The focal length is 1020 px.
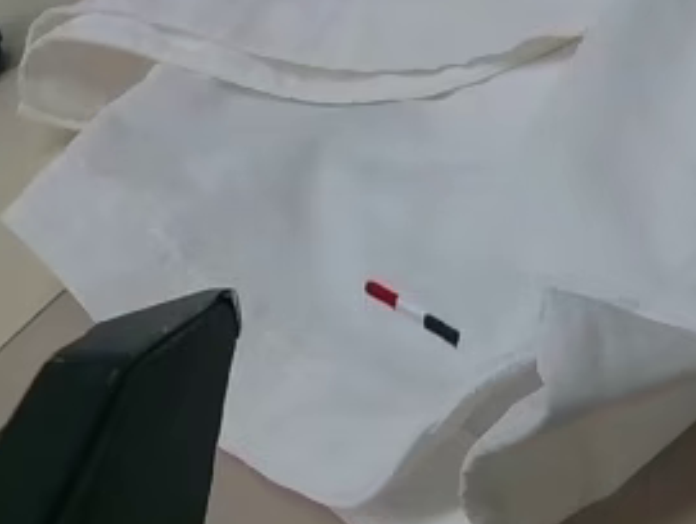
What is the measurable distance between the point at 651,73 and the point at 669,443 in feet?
0.335

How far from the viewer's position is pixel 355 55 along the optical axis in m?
0.314

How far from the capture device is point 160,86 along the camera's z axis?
0.334 metres

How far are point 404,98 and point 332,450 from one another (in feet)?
0.406

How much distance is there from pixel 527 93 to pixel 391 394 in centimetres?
10.0

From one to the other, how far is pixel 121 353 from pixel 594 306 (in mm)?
77

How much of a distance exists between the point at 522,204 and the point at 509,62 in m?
0.063

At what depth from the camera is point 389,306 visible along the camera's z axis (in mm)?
225

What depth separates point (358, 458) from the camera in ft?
0.633

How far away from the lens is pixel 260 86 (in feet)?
1.065

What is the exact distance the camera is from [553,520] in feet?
0.522

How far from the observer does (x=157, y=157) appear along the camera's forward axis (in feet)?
1.002

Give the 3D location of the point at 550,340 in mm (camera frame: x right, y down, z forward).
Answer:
(28, 11, 136)

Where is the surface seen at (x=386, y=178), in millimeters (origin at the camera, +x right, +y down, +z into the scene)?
(11, -22, 263)

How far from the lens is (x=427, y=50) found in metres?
0.297

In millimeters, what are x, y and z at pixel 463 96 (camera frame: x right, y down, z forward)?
(32, -45, 276)

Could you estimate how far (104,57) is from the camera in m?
0.359

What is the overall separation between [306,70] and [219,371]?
233 millimetres
